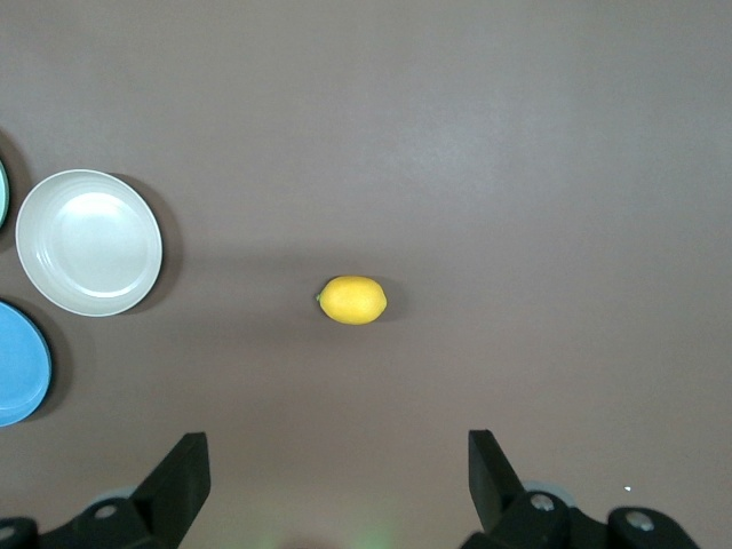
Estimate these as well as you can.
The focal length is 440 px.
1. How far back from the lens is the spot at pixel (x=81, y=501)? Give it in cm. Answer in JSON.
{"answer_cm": 69.0}
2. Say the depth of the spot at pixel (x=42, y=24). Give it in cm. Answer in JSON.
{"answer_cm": 56.6}
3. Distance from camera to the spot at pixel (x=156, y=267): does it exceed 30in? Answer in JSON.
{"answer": false}
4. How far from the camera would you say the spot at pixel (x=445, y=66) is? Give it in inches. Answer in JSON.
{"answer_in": 22.0}
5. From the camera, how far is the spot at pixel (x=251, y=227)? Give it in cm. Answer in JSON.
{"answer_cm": 60.3}
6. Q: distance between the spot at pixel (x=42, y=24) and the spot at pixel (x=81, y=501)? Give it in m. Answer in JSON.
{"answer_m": 0.691}
